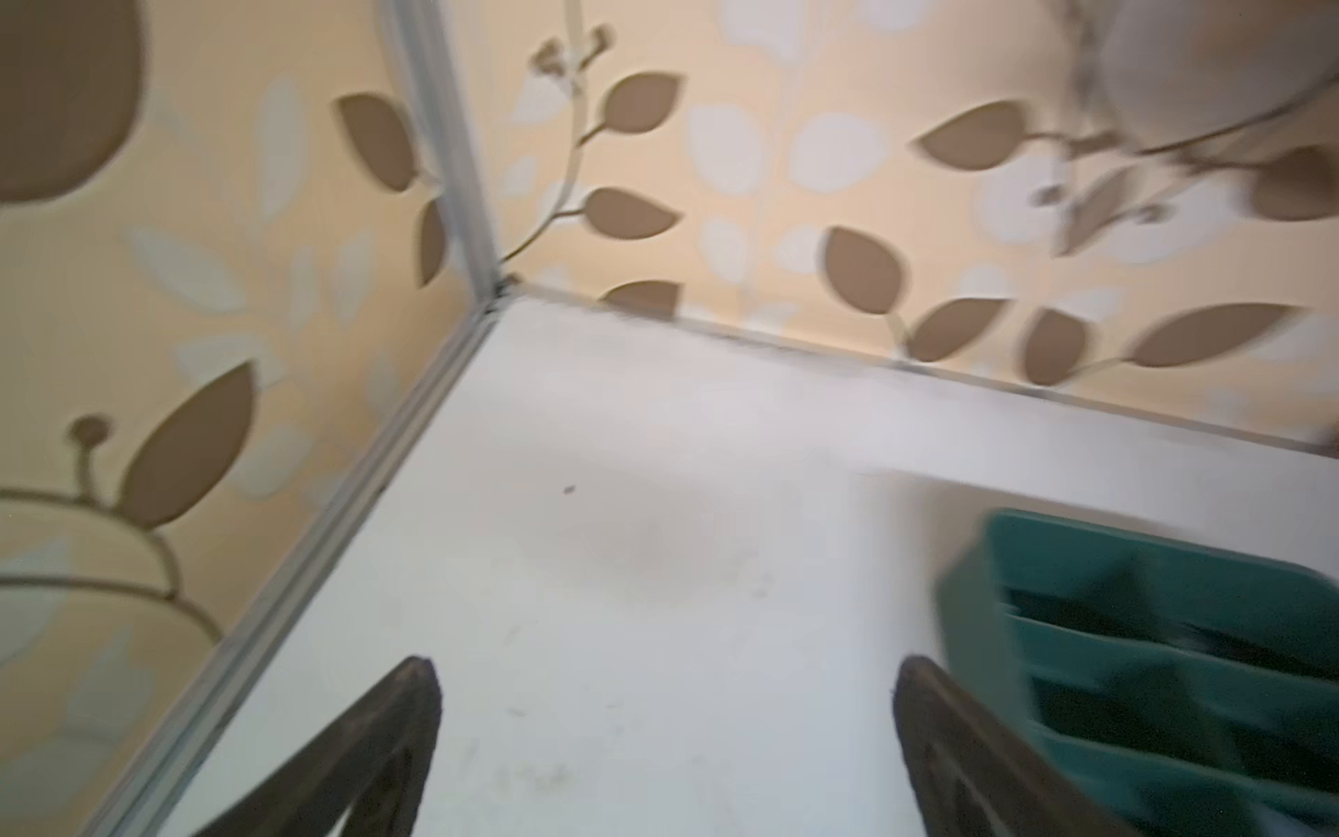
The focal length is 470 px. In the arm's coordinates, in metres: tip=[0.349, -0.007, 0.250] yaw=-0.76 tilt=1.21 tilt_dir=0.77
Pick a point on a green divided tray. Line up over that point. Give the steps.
Green divided tray: at (1146, 652)
Spot straight below the gripper: (627, 810)
Offset right in the picture ≈ 0.325 m
Offset up in the picture ≈ 0.067 m
Picture right, in the arm's axes = (cos(yaw), sin(yaw)) = (cos(-0.76), sin(-0.76)) = (0.725, -0.689)
Picture up, in the arm's axes = (-sin(yaw), cos(yaw)) = (0.689, 0.725)
Move = offset right · picture right + offset up · picture up = 0.325 · (0.725, -0.689) + 0.067 · (0.689, 0.725) = (0.282, -0.175) m
Goal = tip + move = (0.349, -0.007) + (0.282, -0.175) = (0.631, -0.182) m
Length of the move = √(0.282² + (-0.175)²) = 0.332 m
Lined up to begin with (within 0.02 m)? 0.332 ≥ 0.02, so no
